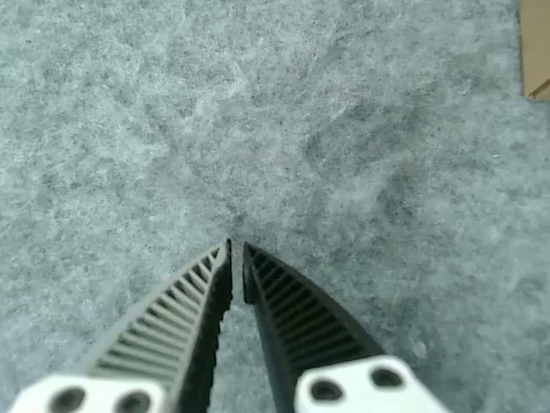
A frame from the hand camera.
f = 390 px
depth of the point at (313,91)
(in m)
0.154 meters.
How much distance separates the camera from the point at (137,329) in m?
0.091 meters.
Please report the distance between the lens and the point at (170,174). (in m)
0.148 meters.
need distance the point at (275,37) to the point at (137,329)
(in m)
0.124 meters.
Work out how far the point at (68,188) is from the camera's viewpoint. (in m)
0.148 meters.
distance from camera to the point at (244,231) in m?
0.143 meters.
Give me the depth of the point at (352,160). (in m)
0.148 meters.
